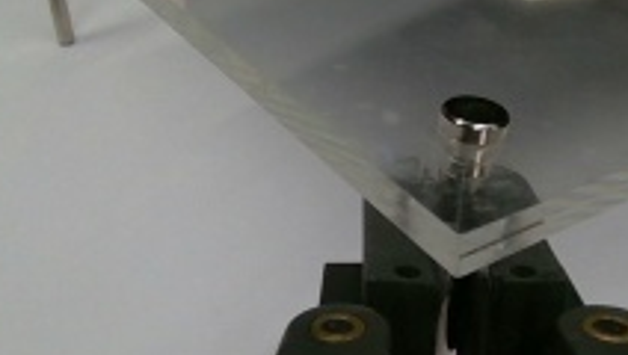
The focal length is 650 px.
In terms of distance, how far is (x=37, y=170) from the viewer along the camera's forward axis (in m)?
0.216

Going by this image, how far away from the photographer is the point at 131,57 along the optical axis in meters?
0.256

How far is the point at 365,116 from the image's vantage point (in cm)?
9.7

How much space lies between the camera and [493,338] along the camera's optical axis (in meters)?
0.078

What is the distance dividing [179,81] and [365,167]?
170 millimetres

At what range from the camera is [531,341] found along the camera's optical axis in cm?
7.7

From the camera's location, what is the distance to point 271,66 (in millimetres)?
109

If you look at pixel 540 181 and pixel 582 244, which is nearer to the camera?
pixel 540 181

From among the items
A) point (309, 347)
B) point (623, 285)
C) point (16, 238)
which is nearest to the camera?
point (309, 347)

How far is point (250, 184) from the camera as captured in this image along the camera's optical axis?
0.676ft

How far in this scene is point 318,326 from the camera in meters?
0.073

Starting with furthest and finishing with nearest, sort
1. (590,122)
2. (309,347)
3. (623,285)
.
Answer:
(623,285), (590,122), (309,347)

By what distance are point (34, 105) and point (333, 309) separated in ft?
0.635

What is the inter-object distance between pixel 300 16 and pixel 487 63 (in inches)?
1.58

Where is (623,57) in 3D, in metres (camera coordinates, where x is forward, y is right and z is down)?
(0.119, 0.059, -0.023)

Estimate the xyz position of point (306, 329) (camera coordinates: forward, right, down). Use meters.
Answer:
(0.073, -0.001, 0.017)

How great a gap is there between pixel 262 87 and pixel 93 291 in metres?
0.103

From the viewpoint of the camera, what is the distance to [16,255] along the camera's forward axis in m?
0.192

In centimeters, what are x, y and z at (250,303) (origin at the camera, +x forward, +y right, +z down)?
(17.5, -1.7, 3.4)

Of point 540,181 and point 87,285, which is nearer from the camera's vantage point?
point 540,181

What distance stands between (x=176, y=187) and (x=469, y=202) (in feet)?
0.464

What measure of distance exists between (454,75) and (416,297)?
46mm
